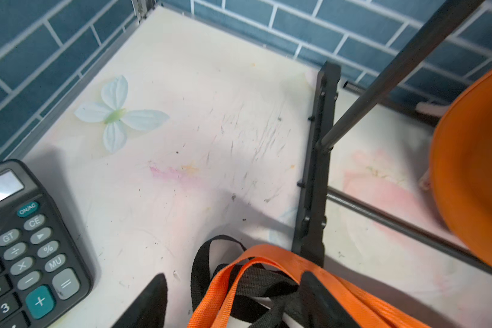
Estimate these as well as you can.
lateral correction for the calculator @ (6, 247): left
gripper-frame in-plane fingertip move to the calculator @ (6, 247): left by 0.203 m and down by 0.059 m
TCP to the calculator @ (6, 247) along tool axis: 0.066 m
